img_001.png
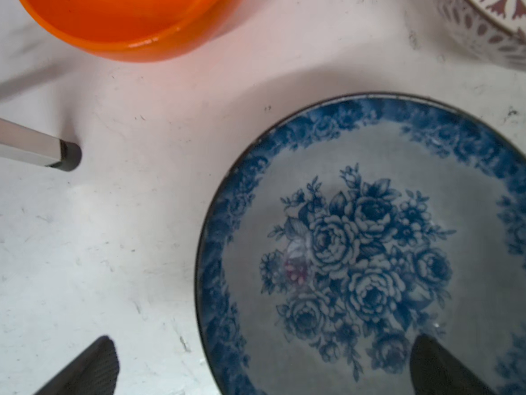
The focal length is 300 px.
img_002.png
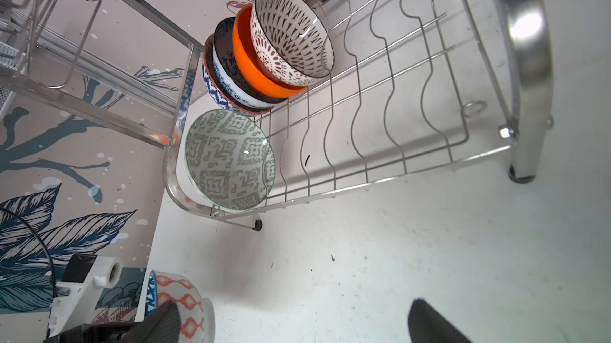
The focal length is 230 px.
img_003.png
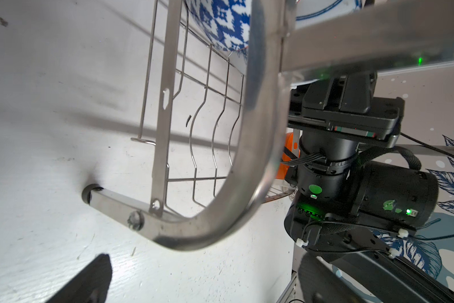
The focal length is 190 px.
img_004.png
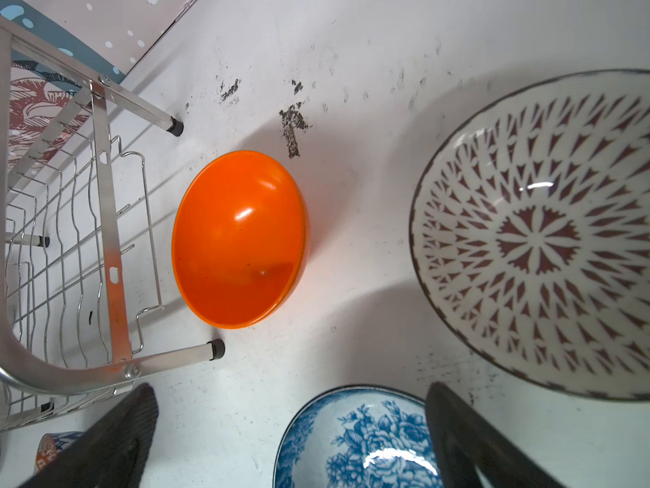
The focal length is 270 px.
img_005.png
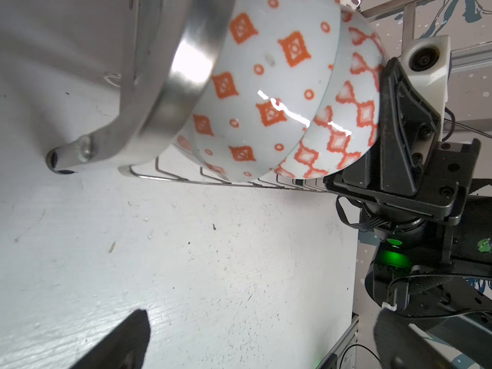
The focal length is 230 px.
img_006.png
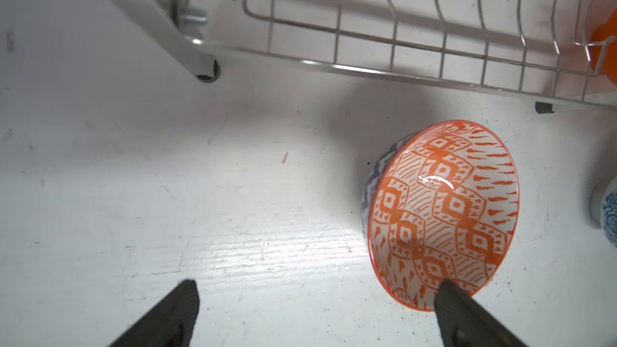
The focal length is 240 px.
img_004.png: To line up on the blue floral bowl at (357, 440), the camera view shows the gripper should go down.
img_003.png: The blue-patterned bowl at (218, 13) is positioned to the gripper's right.
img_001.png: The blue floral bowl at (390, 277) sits 7.6cm from the gripper's fingertips.
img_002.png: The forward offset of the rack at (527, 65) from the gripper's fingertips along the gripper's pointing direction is 4.6cm.
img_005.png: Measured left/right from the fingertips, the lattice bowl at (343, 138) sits 5.0cm to the right.
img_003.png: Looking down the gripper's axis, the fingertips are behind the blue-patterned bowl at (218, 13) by 9.8cm.
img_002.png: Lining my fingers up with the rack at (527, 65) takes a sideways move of 10.1cm to the right.
